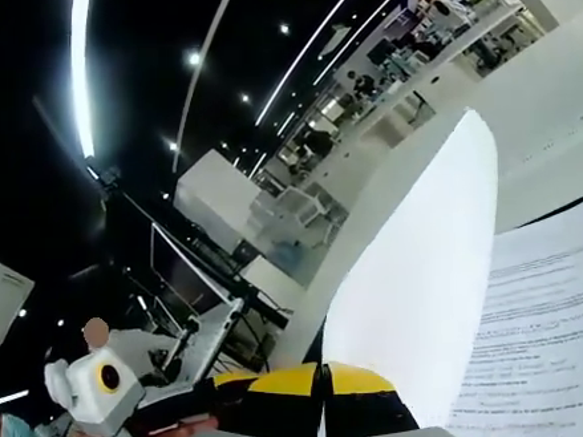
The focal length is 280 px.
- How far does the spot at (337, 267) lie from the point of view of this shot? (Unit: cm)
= 65.2
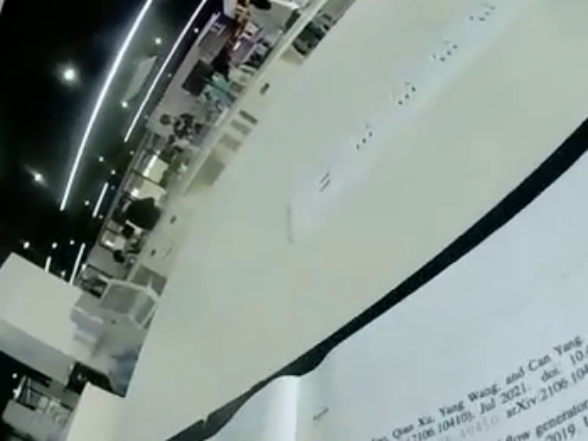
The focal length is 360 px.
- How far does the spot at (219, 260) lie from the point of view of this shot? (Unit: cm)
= 38.5
